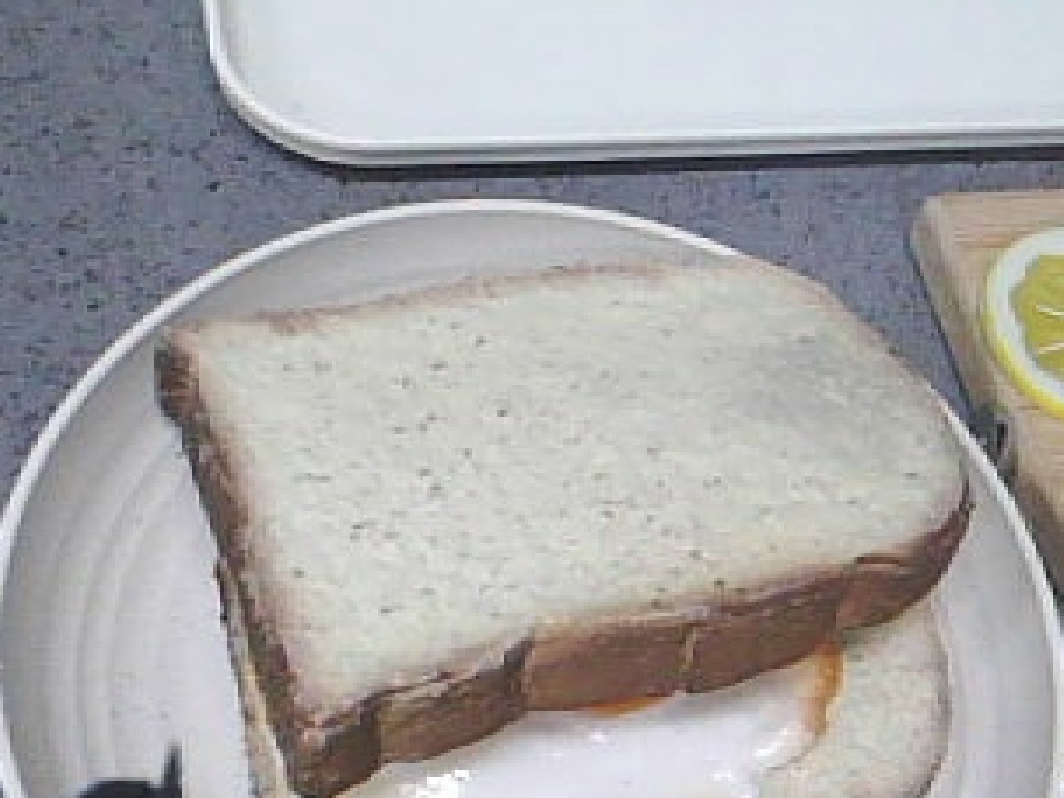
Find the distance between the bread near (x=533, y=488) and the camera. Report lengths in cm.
The depth is 30.3 centimetres.

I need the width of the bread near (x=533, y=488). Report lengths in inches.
My estimate is 5.4 inches.

